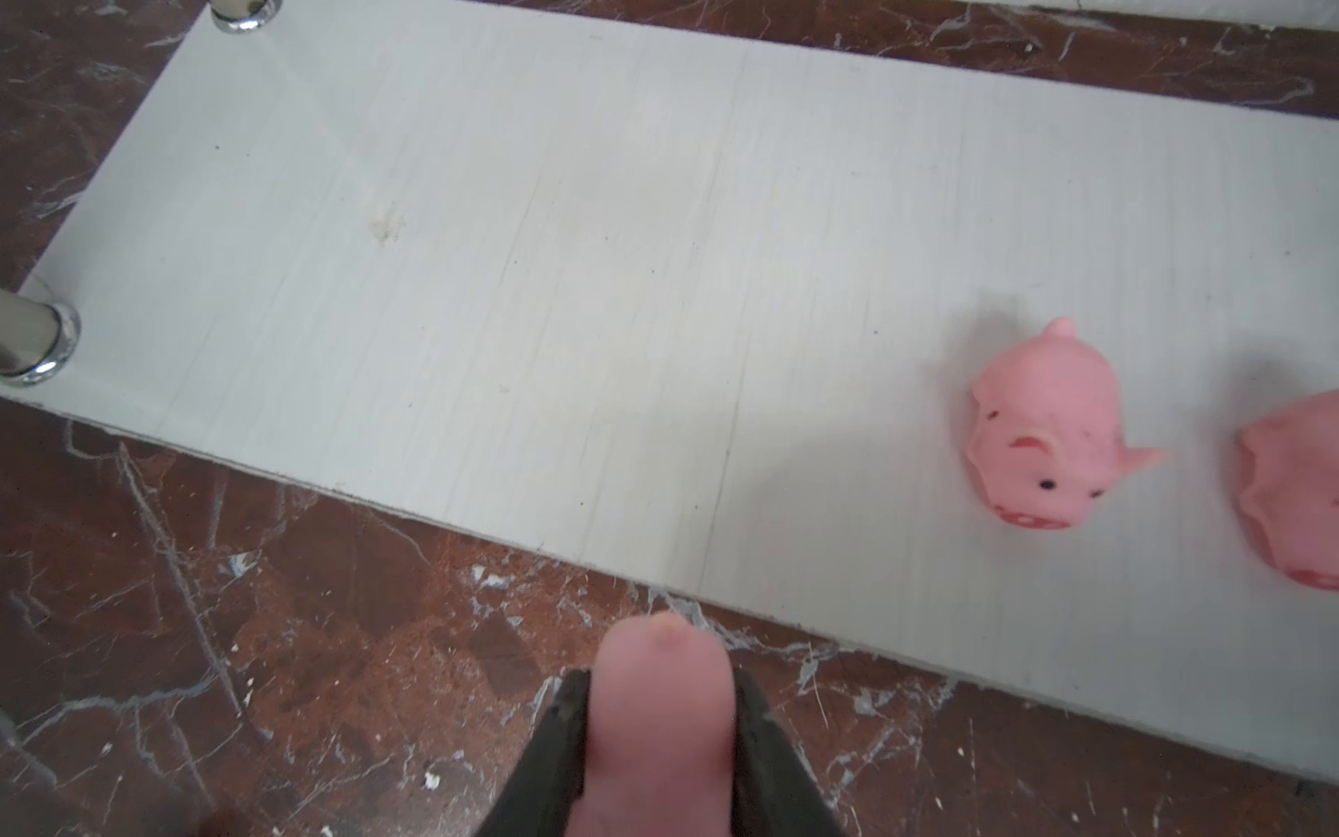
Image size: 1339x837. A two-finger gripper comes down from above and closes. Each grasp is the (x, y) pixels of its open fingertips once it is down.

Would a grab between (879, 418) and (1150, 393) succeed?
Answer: Yes

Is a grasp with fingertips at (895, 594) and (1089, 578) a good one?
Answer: No

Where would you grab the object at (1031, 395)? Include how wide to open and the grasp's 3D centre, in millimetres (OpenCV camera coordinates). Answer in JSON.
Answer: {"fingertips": [[886, 474], [1158, 401]], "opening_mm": 81, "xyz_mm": [105, 4, 134]}

